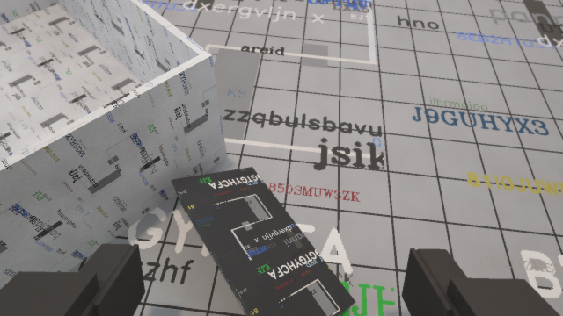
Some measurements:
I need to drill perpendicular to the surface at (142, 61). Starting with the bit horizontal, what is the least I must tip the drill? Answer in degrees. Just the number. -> 0
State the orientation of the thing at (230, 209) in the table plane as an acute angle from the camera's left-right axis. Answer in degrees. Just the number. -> 55
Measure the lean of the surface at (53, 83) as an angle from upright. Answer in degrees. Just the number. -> 90
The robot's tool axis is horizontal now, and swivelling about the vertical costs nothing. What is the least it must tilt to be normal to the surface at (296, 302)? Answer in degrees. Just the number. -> 60
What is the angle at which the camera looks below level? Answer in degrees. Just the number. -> 55
